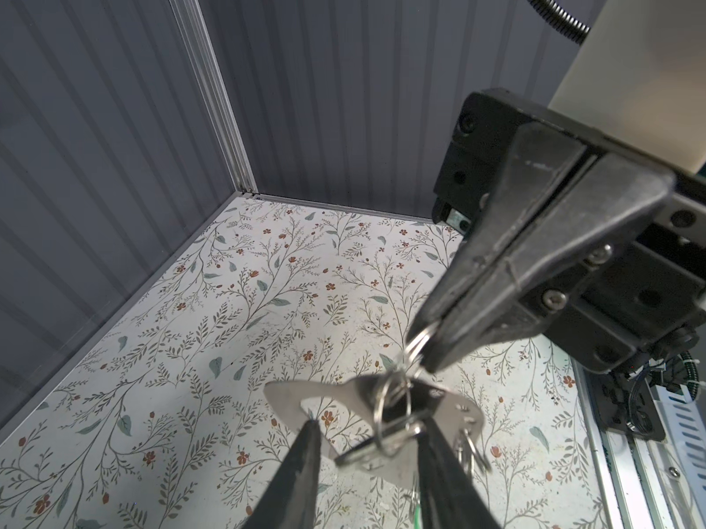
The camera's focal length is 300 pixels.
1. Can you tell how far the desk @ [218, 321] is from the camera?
500 mm
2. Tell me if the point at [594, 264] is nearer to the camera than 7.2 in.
Yes
